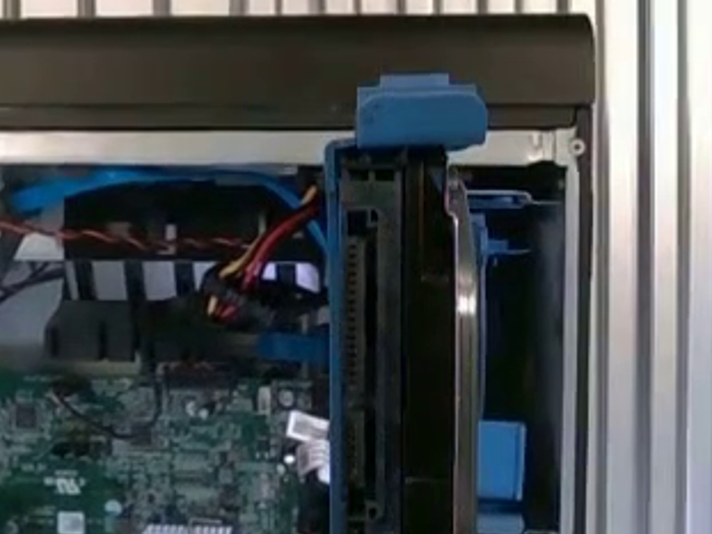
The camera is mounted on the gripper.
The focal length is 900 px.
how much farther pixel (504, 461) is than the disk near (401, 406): 7 in
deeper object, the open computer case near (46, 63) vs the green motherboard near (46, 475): the green motherboard
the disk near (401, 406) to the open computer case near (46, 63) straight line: 9 in
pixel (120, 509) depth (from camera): 18 in
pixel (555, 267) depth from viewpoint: 13 in
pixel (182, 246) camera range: 14 in
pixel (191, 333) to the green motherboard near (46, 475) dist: 6 in
